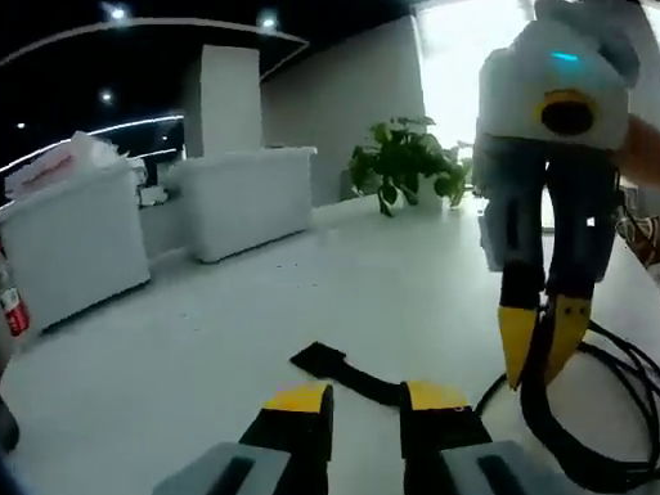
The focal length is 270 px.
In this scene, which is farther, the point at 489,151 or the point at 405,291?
the point at 405,291

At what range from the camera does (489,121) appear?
10.9 cm

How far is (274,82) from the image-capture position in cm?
360.3

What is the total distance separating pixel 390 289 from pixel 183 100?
3465 mm

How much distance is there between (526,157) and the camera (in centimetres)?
11.1

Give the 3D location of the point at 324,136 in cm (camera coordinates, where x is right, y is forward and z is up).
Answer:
(-9.2, 315.0, 135.5)

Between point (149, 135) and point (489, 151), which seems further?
point (149, 135)

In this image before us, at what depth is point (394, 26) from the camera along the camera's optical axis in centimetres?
207.6

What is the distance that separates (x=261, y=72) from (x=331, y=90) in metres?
1.55

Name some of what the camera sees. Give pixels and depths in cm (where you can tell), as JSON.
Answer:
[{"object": "strap", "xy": [340, 372], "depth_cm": 21.0}, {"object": "coil", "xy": [615, 414]}]

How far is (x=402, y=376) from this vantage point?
0.19 metres

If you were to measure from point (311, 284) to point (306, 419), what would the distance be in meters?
0.33

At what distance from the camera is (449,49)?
5.959 feet

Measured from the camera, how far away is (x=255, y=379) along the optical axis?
0.21m

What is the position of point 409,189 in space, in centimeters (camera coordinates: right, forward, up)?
(25.1, 82.7, 18.7)

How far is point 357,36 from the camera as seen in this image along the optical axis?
7.943 feet

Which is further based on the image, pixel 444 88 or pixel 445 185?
pixel 444 88

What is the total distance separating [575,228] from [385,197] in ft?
2.58
